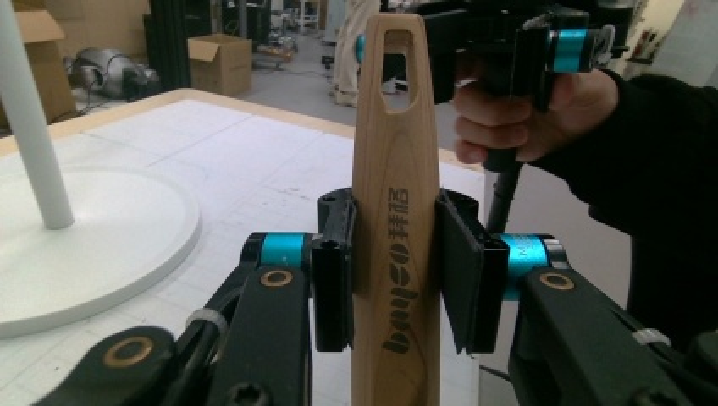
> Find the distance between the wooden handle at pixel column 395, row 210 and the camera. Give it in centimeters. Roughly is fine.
about 8cm
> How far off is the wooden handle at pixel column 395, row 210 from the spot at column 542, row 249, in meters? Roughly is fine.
about 0.03m
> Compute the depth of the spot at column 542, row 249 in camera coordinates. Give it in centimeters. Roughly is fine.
about 8cm
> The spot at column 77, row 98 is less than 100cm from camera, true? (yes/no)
no
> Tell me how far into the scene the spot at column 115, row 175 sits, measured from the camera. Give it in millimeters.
about 368mm
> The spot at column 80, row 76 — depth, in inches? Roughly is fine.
about 84in
